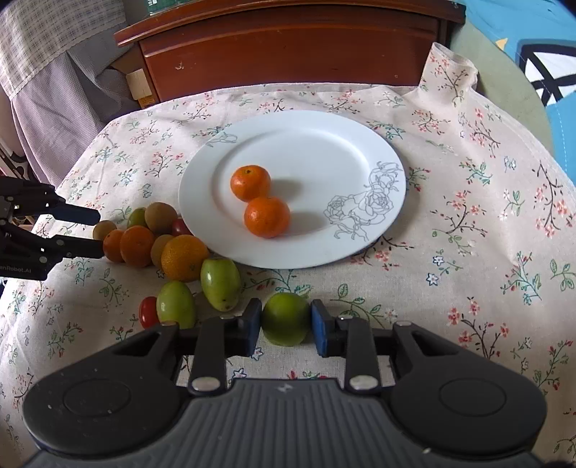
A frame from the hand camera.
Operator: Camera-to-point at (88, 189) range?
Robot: 28.8 cm
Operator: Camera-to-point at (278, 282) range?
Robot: 18.4 cm
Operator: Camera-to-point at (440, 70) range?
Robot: 22.6 cm
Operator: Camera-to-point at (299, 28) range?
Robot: 26.4 cm
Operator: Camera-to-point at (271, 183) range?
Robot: 23.5 cm
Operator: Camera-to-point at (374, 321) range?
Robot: 15.9 cm
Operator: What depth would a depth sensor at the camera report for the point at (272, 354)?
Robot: 15.5 cm
